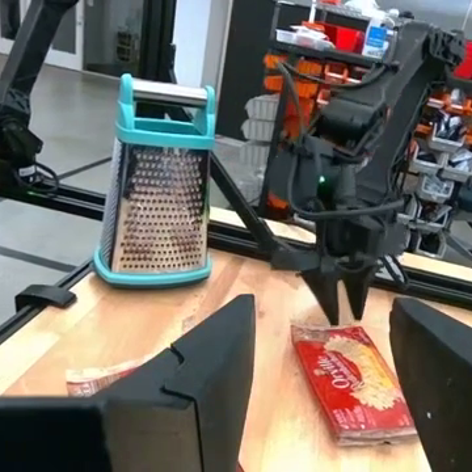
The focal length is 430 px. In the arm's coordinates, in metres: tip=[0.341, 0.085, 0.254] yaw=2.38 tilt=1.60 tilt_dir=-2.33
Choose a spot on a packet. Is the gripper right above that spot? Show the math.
Packet: at (354, 380)
Going straight down, the gripper lands: below the picture
Gap right in the picture ≈ 0.114 m
Gap up in the picture ≈ 0.292 m
Picture right, in the arm's axes = (cos(yaw), sin(yaw)) = (cos(2.38), sin(2.38)) = (-0.724, 0.690)
Picture up, in the arm's axes = (-sin(yaw), cos(yaw)) = (-0.690, -0.724)
Move = gap right × picture right + gap up × picture up = 0.114 × (-0.724, 0.690) + 0.292 × (-0.690, -0.724) = (-0.284, -0.133) m
New position = tip + move = (0.341, 0.085) + (-0.284, -0.133) = (0.057, -0.048) m
Length of the move = √((-0.284)² + (-0.133)²) = 0.314 m
Lined up (within 0.02 m)? 0.314 ≥ 0.02, so no
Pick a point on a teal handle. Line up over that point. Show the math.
Teal handle: at (165, 137)
Going straight down, the gripper lands: below the picture
Gap right in the picture ≈ -0.143 m
Gap up in the picture ≈ 0.415 m
Picture right, in the arm's axes = (cos(yaw), sin(yaw)) = (cos(2.38), sin(2.38)) = (-0.724, 0.690)
Picture up, in the arm's axes = (-sin(yaw), cos(yaw)) = (-0.690, -0.724)
Move = gap right × picture right + gap up × picture up = -0.143 × (-0.724, 0.690) + 0.415 × (-0.690, -0.724) = (-0.183, -0.399) m
New position = tip + move = (0.341, 0.085) + (-0.183, -0.399) = (0.158, -0.314) m
Length of the move = √((-0.183)² + (-0.399)²) = 0.439 m
Lined up to begin with (within 0.02 m)? 0.439 ≥ 0.02, so no
